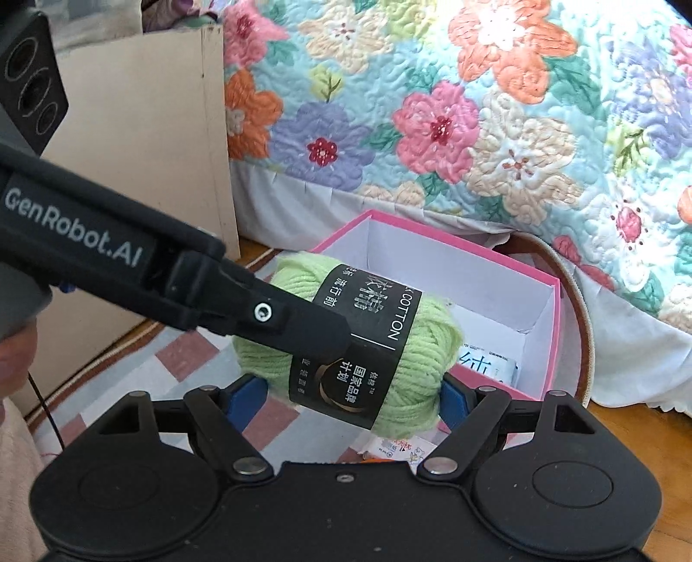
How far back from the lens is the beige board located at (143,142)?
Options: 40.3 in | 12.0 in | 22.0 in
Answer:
12.0 in
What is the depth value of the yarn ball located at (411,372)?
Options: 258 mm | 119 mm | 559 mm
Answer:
119 mm
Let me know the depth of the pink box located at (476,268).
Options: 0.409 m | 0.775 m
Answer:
0.409 m
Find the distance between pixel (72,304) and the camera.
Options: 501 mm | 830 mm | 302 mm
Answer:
302 mm
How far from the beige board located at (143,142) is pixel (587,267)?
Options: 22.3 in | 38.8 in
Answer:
22.3 in
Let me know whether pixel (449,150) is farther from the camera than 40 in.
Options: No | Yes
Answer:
No
